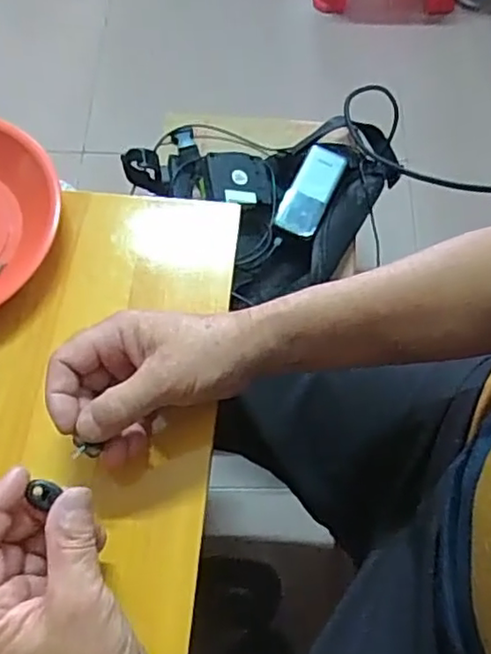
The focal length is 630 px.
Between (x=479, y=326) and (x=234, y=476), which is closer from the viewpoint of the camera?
(x=479, y=326)

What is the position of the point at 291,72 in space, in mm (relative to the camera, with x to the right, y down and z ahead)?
(116, -614, 1471)

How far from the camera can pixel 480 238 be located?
400 mm

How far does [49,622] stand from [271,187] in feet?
1.99

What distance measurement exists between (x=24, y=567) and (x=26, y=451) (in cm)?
8.8

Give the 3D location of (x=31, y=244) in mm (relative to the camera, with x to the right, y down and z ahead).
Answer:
(-161, -66, 493)

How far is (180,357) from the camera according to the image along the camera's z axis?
37.0cm

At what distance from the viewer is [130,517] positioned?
0.41 meters

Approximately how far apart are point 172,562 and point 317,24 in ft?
4.31

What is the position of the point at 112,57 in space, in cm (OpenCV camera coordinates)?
(-28.4, -59.5, 137.6)

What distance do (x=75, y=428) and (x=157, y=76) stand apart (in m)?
1.23

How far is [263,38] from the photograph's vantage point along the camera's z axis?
4.663 feet

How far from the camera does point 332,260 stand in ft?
2.56

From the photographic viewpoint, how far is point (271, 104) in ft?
5.05

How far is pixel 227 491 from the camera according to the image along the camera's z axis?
91.9 cm

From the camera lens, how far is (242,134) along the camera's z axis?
35.45 inches

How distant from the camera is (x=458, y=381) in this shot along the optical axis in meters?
0.52

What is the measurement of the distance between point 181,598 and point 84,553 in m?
0.09

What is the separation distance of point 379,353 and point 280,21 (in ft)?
3.99
